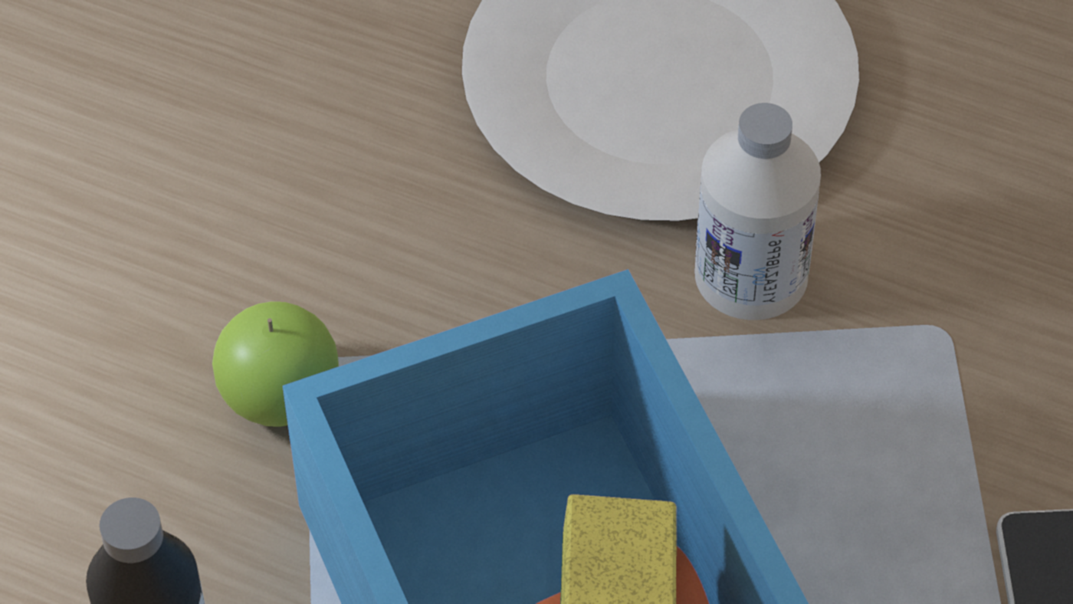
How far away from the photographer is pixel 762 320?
1689 mm

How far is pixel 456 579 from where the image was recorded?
158.2 cm

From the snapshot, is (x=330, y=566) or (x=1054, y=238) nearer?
(x=330, y=566)

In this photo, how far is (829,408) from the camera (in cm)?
165.1

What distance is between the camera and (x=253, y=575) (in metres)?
1.589

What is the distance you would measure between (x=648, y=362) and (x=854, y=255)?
23.6cm

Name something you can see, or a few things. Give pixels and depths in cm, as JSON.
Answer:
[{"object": "bottle", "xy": [756, 216], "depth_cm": 161.0}]

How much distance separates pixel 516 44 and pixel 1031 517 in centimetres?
45.4

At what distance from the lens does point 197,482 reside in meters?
1.625

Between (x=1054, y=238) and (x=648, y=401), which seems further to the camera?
(x=1054, y=238)

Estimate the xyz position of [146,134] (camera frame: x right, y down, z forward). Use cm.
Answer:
(-24.2, -10.4, 177.5)

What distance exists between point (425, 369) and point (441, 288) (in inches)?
6.95

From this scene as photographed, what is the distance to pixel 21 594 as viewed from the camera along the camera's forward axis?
5.192 feet

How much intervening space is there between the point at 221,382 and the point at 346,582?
153 mm

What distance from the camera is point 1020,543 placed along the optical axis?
5.214 ft

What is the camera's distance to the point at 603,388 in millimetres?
1620

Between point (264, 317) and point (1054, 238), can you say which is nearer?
point (264, 317)

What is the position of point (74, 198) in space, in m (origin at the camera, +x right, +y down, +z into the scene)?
(-0.282, -0.063, 1.745)
